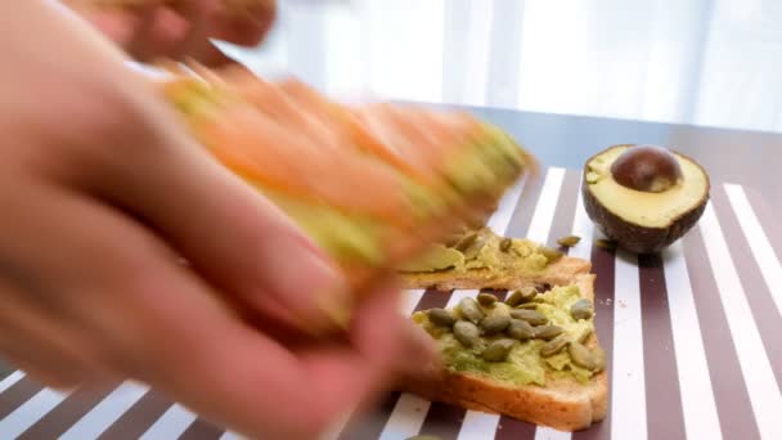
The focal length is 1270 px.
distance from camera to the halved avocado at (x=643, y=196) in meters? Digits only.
0.713
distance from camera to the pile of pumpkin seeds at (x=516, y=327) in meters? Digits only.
0.601
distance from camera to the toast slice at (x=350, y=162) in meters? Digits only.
0.350
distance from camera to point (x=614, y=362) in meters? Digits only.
0.613
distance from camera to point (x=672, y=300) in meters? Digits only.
0.676
